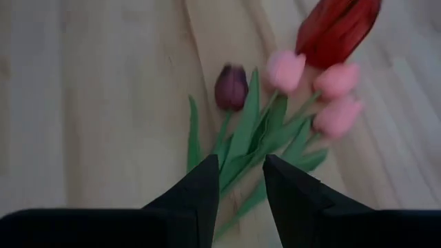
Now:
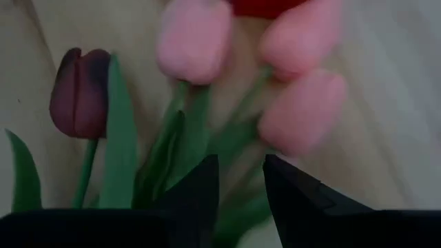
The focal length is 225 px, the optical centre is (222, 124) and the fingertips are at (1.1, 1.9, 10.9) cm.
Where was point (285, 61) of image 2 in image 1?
[329, 90]
